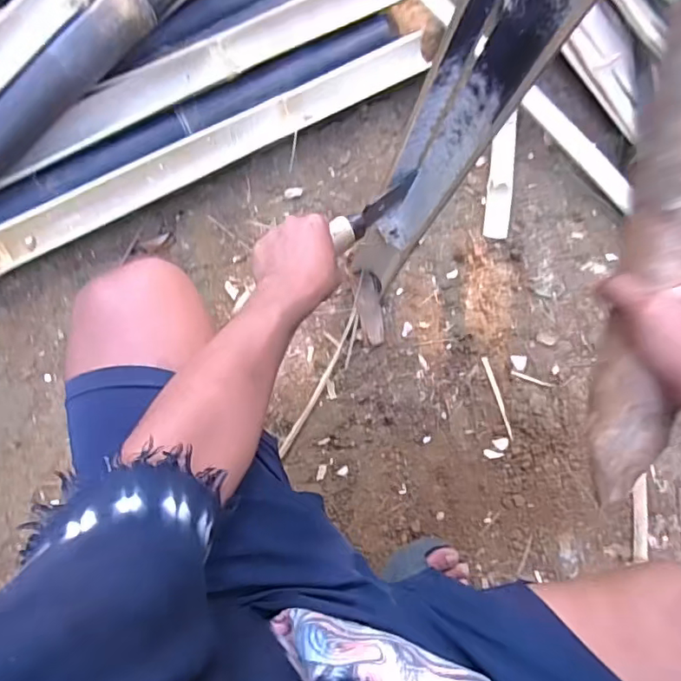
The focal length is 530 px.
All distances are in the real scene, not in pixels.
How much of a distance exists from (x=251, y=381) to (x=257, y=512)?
5.32 inches

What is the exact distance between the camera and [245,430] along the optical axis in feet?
1.246

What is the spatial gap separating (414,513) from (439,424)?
0.450ft

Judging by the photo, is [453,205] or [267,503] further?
[453,205]

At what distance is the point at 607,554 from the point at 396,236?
1.919ft

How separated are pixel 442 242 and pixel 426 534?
17.69 inches

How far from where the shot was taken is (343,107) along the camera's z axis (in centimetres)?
85.1

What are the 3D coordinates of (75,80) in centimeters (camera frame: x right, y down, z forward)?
(-36.5, -35.7, 72.0)

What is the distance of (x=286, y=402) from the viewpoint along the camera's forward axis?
0.793 meters

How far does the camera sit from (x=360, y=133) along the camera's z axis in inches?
33.86

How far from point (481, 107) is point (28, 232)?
0.645 m

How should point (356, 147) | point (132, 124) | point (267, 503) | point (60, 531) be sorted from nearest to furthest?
1. point (60, 531)
2. point (267, 503)
3. point (132, 124)
4. point (356, 147)

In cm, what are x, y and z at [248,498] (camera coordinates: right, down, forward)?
(-8.1, 13.8, 45.7)

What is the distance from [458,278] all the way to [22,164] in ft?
2.160

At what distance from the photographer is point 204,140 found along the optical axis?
0.806 m

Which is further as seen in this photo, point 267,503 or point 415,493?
point 415,493

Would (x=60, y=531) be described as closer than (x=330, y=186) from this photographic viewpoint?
Yes

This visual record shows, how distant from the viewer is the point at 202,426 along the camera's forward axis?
0.348 m

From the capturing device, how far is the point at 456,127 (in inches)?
19.78

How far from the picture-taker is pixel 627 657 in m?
0.477

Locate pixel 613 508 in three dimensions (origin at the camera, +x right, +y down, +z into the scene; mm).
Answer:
(414, 257, 831)

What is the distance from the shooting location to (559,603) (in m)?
0.538

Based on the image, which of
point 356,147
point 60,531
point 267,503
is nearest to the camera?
point 60,531
